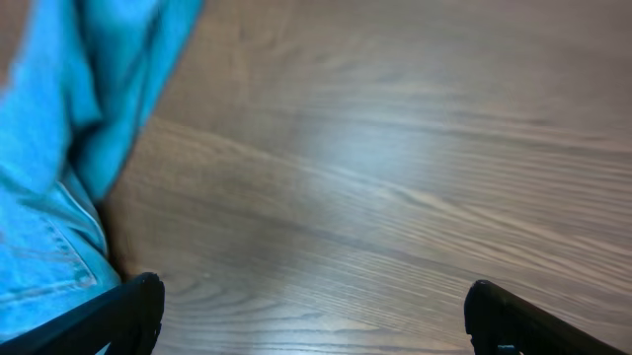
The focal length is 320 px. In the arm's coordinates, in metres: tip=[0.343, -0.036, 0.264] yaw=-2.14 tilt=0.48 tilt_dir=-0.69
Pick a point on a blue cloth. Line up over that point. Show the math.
Blue cloth: pixel (102, 44)
Where the gripper would land: (300, 213)
Gap right in the image ≈ -0.193 m
Gap up in the image ≈ 0.165 m
Image right, in the arm's axes = (cos(yaw), sin(yaw)) = (cos(-2.14), sin(-2.14)) = (-0.539, -0.842)
Image up, in the arm's axes = (-sin(yaw), cos(yaw)) = (0.842, -0.539)
Move = gap right * image right + gap up * image up = -0.193 * (-0.539, -0.842) + 0.165 * (0.842, -0.539) = (0.243, 0.074) m
Goal = tip + move = (0.343, -0.036) + (0.243, 0.074) = (0.586, 0.038) m
Distance to move = sqrt(0.243^2 + 0.074^2) = 0.254 m
Lined up before moving (within 0.02 m)? 0.254 >= 0.02, so no
